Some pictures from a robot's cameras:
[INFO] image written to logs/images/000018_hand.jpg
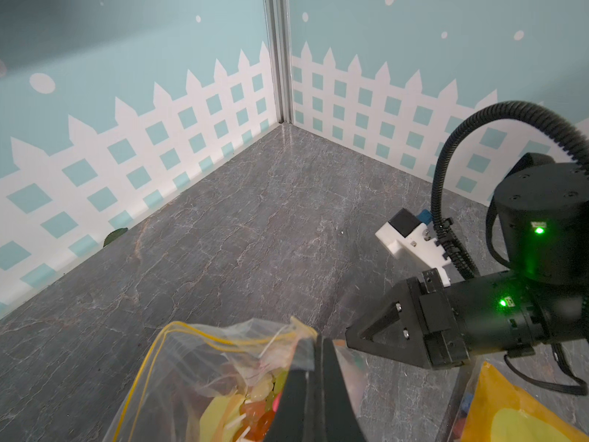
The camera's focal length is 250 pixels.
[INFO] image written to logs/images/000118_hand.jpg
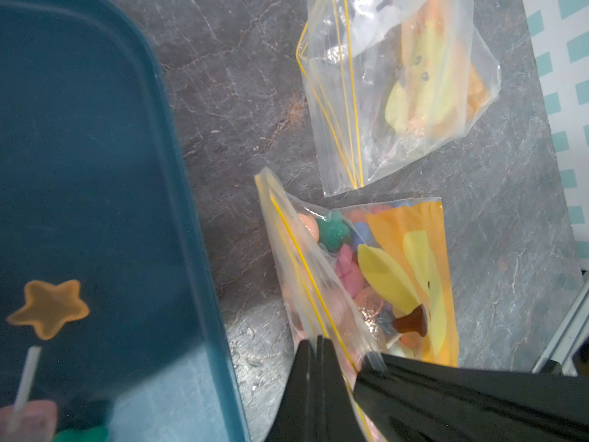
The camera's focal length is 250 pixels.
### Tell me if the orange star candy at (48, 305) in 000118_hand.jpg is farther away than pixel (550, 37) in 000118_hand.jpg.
nope

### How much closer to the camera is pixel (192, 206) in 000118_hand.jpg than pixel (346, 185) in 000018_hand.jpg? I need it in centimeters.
33.4 cm

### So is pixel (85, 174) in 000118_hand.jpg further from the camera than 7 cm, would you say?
yep

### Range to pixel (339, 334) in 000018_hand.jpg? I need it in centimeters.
roughly 30.4 cm

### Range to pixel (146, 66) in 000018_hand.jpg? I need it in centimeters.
roughly 38.4 cm

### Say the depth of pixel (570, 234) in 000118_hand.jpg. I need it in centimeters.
roughly 35.9 cm

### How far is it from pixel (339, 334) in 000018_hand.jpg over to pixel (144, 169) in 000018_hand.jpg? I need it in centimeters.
roughly 40.6 cm

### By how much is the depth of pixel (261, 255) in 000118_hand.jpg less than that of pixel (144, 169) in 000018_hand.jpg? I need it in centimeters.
29.5 cm

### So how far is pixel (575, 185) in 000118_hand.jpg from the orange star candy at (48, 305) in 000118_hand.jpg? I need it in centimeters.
roughly 63.1 cm

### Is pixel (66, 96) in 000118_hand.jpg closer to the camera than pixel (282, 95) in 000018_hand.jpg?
yep

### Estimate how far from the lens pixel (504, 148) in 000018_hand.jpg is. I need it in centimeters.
roughly 38.6 cm

